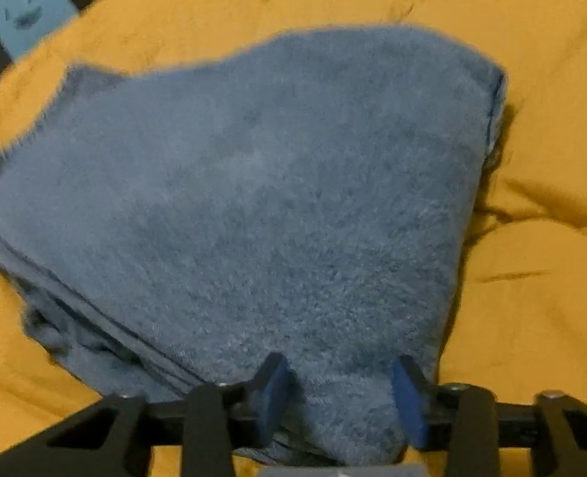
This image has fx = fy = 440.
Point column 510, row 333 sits 16 cm from the camera.
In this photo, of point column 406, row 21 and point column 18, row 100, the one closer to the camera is point column 406, row 21.
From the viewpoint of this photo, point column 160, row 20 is 62 cm away.
